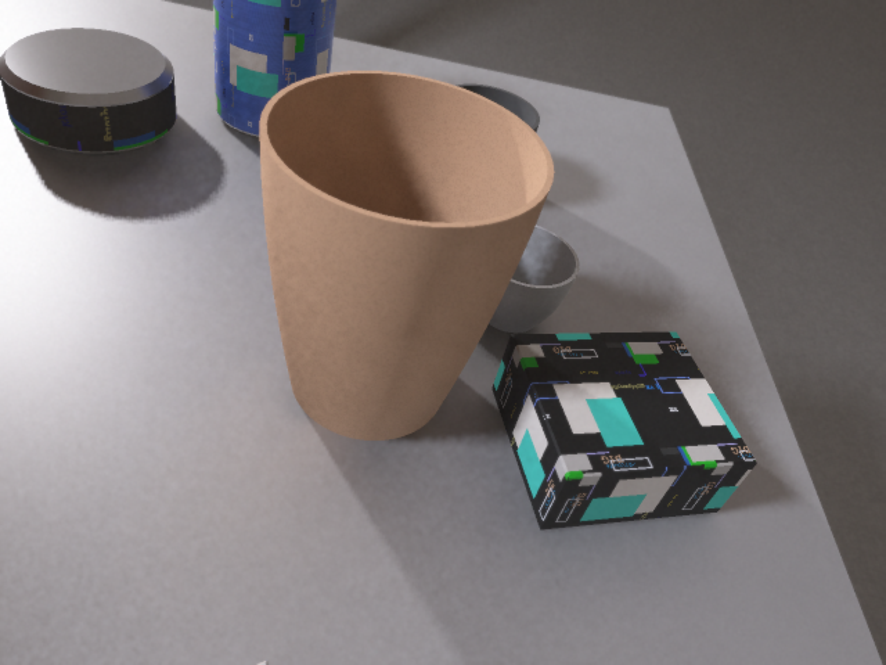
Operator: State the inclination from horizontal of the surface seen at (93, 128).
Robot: 90°
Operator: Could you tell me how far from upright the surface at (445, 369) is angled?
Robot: 9°
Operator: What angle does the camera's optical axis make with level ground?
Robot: 42°
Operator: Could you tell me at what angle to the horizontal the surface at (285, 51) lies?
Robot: 90°
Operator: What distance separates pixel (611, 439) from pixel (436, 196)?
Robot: 115 mm
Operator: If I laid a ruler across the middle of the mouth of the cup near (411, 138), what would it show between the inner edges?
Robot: 89 mm
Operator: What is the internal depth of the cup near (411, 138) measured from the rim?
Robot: 111 mm
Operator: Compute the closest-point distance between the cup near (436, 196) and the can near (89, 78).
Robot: 156 mm
